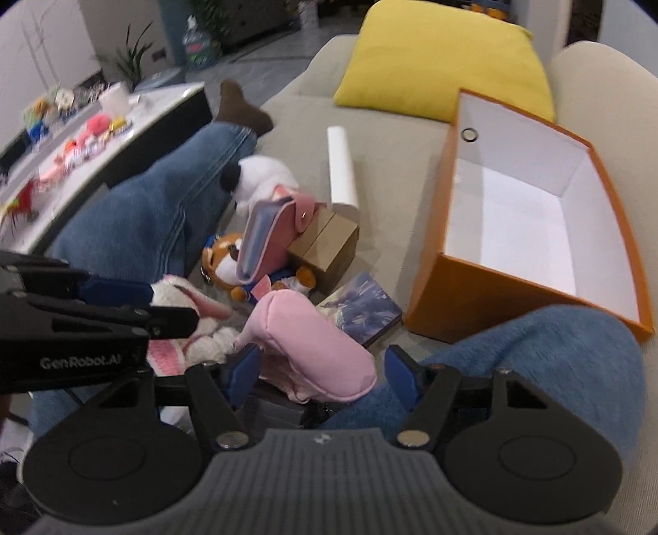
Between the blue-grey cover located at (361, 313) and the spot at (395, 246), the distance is 4.4 inches.
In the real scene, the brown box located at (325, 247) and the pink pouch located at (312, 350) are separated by 4.8 inches, point to point.
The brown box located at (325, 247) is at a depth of 11.2 inches.
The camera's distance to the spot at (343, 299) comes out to 11.6 inches.
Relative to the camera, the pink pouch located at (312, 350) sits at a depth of 7.4 inches.
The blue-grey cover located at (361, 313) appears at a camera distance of 11.2 inches.
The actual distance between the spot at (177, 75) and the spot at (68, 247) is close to 50.6 inches.
